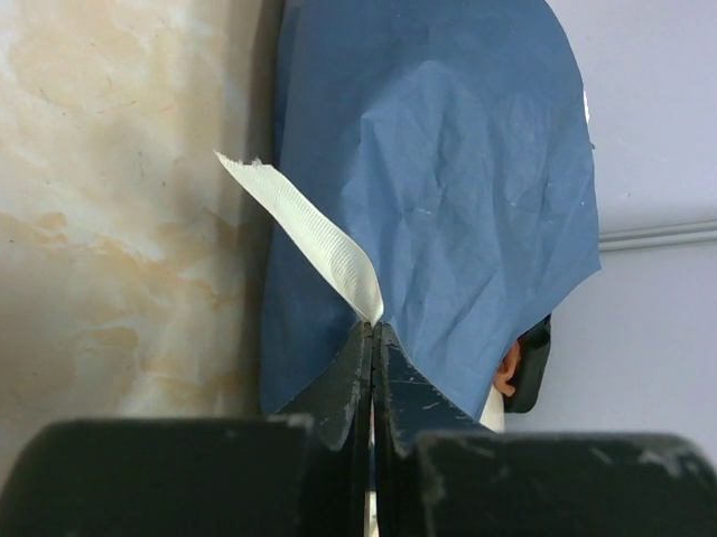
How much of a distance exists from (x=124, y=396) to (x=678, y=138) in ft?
2.45

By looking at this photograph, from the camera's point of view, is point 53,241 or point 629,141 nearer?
point 53,241

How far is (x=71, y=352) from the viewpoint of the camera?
4.91 inches

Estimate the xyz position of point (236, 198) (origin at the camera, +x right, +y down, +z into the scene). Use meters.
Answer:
(-0.048, -0.028, 0.194)

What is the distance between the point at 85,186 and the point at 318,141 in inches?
2.78

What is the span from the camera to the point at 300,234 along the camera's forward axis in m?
0.13

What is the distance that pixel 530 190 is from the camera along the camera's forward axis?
202 mm

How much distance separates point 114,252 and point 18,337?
35 mm

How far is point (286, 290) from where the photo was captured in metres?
0.16

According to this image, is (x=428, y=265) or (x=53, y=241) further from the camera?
(x=428, y=265)

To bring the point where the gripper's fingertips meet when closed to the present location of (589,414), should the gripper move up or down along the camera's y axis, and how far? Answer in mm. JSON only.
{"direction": "down", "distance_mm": 211}

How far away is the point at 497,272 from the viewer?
0.637ft

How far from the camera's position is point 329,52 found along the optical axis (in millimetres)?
170

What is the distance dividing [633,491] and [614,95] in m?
0.68

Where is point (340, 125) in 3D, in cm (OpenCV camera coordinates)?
(-0.6, -4.7, 16.0)

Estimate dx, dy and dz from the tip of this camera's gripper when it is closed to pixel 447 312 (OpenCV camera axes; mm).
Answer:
(31, -2, 41)

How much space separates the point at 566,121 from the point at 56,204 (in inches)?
7.75

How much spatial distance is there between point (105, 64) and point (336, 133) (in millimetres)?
71

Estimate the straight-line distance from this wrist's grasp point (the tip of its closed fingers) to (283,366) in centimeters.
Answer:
3.4

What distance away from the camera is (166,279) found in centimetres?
15.6

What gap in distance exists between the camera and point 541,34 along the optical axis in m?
0.18

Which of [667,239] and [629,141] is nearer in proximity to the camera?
[629,141]

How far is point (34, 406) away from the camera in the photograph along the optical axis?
11.5 centimetres

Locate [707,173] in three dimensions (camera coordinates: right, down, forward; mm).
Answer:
(517, -140, 696)

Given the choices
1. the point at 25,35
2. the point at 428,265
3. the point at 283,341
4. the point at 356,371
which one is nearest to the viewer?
the point at 356,371

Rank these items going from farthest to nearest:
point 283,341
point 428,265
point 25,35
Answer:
point 428,265, point 283,341, point 25,35

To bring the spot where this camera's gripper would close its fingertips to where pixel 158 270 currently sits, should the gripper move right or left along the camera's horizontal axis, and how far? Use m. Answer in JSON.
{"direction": "left", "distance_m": 0.067}
